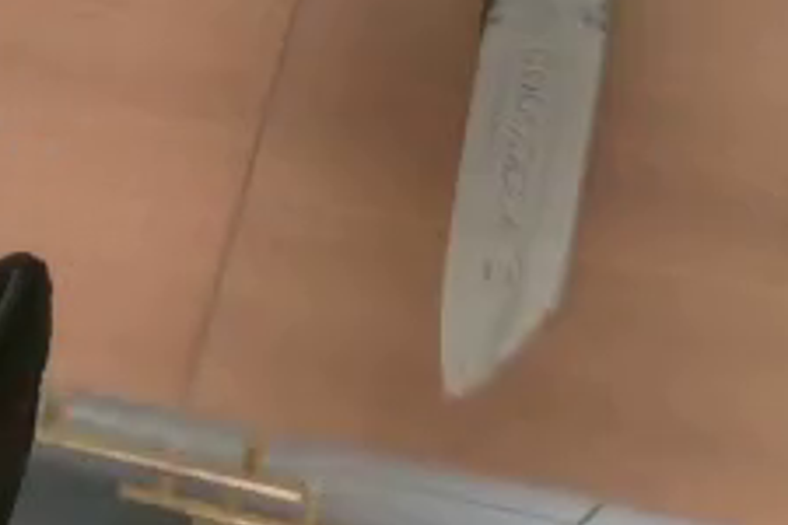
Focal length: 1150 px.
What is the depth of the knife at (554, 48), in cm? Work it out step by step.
Actual size ≈ 4.1 cm
Opposite edges: (483, 36), (600, 57)
Size in pixels = √((600 - 483)² + (57 - 36)²) = 119 px
Depth = focal length × actual size / size in pixels = 1150 × 4.1 / 119 = 39.6 cm
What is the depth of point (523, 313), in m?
0.370
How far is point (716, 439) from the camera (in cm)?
35.9
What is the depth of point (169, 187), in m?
0.394
